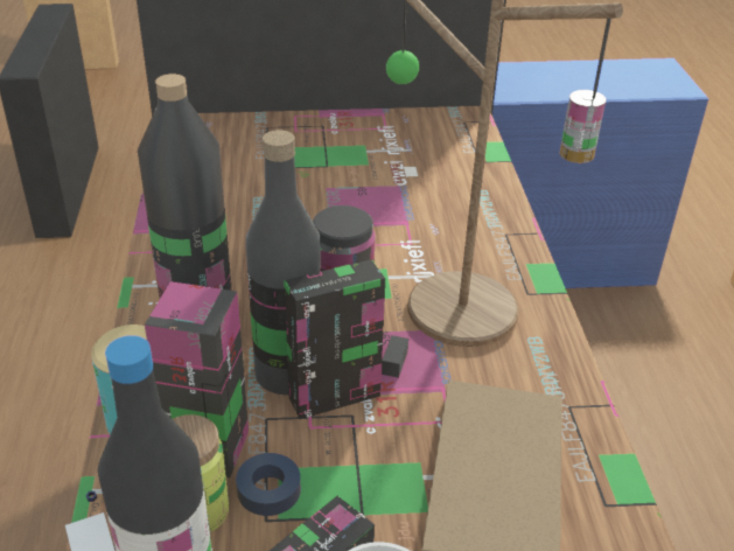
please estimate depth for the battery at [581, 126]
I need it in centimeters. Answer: 84.9 cm
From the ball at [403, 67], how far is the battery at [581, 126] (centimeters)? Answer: 23.3 cm
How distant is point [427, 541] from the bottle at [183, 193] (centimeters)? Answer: 43.1 cm
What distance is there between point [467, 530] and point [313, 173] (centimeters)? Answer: 69.3 cm
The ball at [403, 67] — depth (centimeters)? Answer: 99.1 cm
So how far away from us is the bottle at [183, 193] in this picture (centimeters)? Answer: 94.1 cm
